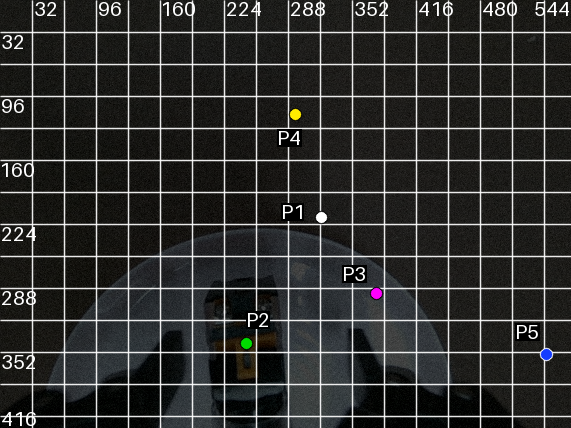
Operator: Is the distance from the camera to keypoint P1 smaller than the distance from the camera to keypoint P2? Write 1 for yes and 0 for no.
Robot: 0
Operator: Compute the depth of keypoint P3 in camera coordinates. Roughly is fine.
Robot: The depth is 0.16 metres.
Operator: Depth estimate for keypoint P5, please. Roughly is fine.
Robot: It's 0.19 metres away.
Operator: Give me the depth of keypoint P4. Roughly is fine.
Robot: Close to 0.17 metres.
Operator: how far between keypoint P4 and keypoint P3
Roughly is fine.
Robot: Roughly 0.09 metres in a straight line.
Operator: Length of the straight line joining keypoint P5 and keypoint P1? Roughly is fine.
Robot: They're about 0.15 metres apart.
